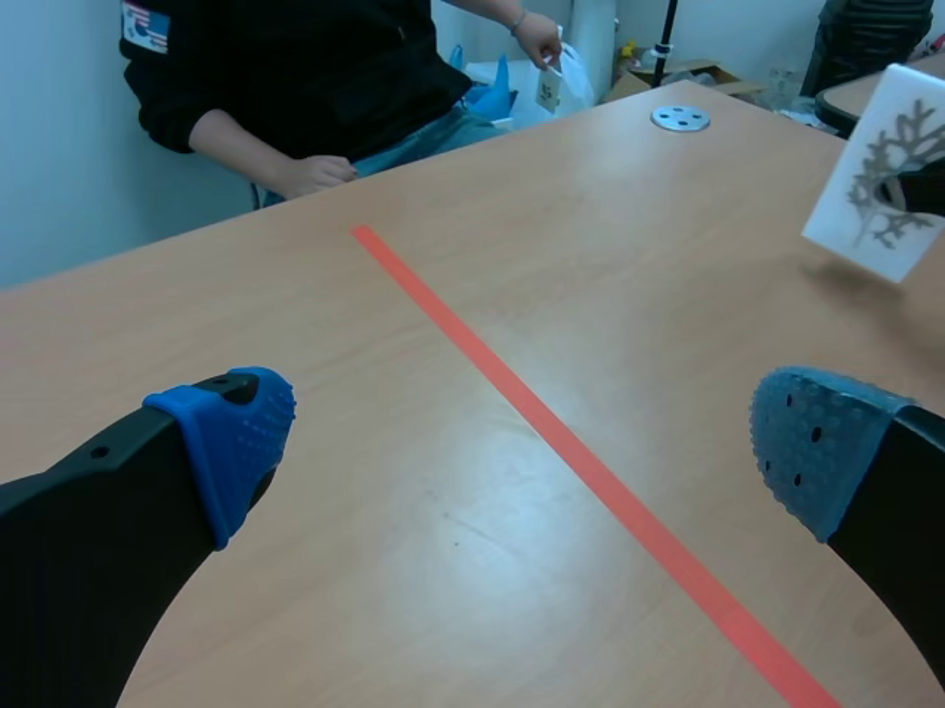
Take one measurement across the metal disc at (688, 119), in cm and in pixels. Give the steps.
Actual size: about 7.7 cm
Edge pixels: (651, 119), (709, 119)
Apparent size = 709 - 651 = 58 px
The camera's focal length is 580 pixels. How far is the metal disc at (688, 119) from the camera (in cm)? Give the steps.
Distance = focal length * actual size / apparent size = 580 * 7.7 / 58 = 77.0 cm
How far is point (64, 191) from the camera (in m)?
0.900
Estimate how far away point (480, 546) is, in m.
0.351
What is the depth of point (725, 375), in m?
0.444
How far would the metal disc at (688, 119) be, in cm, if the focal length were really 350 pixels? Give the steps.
Distance = focal length * actual size / apparent size = 350 * 7.7 / 58 = 46.5 cm
